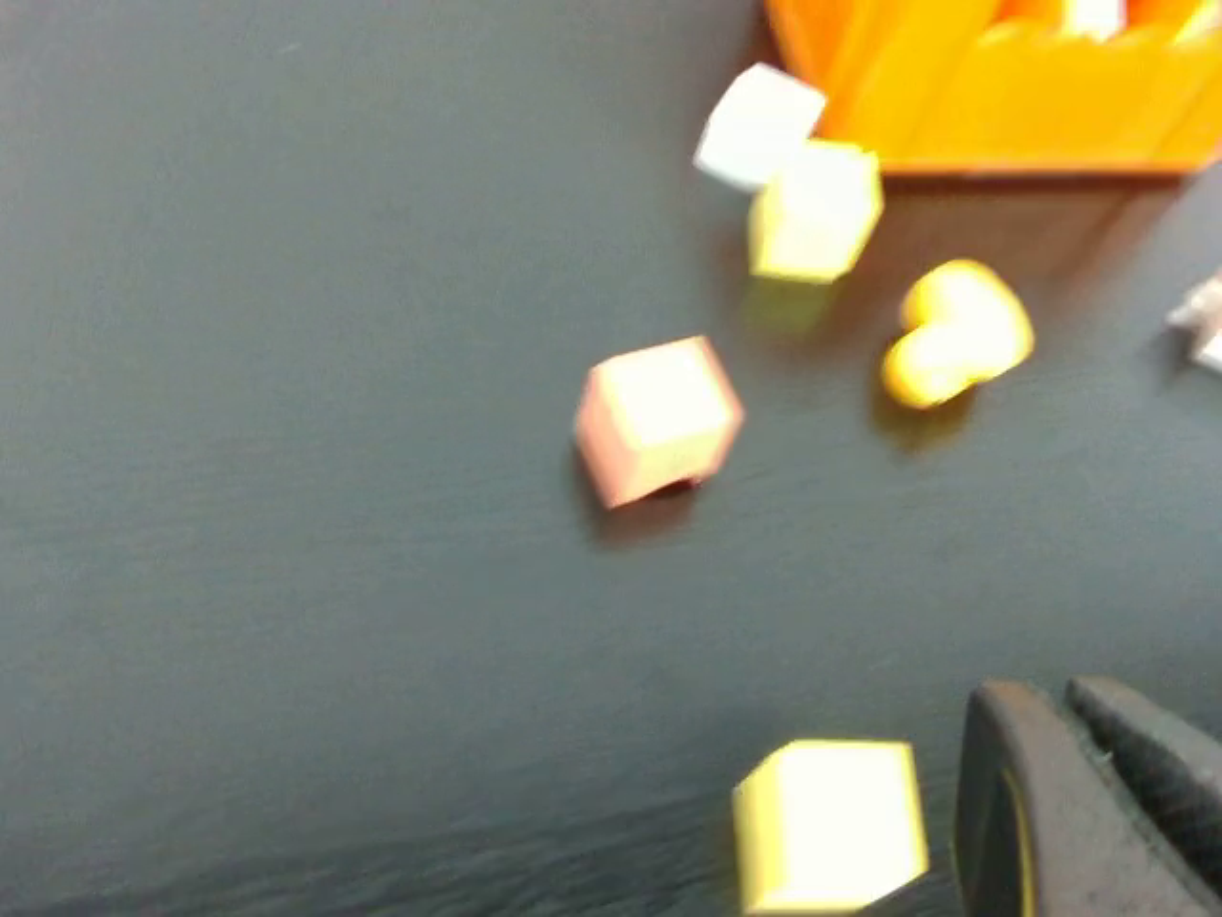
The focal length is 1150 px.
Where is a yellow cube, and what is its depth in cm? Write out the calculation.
Pixel: (812, 218)
Edge pixels: (815, 142), (815, 281)
Apparent size = 281 − 142 = 139 px
Real size ≈ 5.8 cm
Distance = focal length × real size / apparent size = 1150 × 5.8 / 139 = 48.0 cm
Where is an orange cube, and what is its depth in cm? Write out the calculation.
Pixel: (659, 415)
Edge pixels: (637, 350), (676, 482)
Apparent size = √((676 − 637)² + (482 − 350)²) = 138 px
Real size ≈ 5.0 cm
Distance = focal length × real size / apparent size = 1150 × 5.0 / 138 = 41.7 cm
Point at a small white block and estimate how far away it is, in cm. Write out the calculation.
Pixel: (766, 115)
Edge pixels: (717, 107), (796, 150)
Apparent size = √((796 − 717)² + (150 − 107)²) = 90 px
Real size ≈ 4.2 cm
Distance = focal length × real size / apparent size = 1150 × 4.2 / 90 = 53.7 cm
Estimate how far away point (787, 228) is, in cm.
48.0
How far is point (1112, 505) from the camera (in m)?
0.457
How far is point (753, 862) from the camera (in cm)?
34.9
